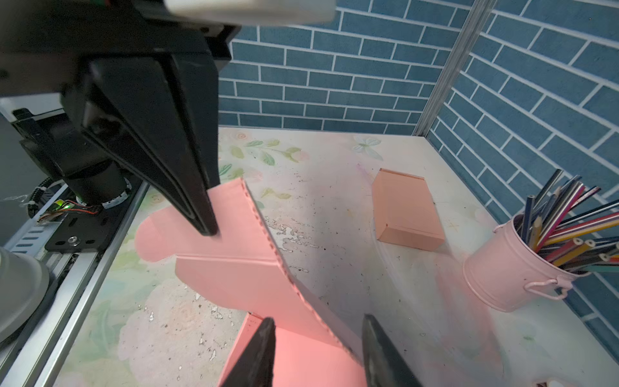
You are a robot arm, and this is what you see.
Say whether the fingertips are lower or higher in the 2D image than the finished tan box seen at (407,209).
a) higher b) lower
b
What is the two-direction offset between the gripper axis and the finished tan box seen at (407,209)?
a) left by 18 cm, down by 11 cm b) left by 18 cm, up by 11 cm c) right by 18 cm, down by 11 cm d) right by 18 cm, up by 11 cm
c
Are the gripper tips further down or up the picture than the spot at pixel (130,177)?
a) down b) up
a
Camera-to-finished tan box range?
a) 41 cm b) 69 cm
a
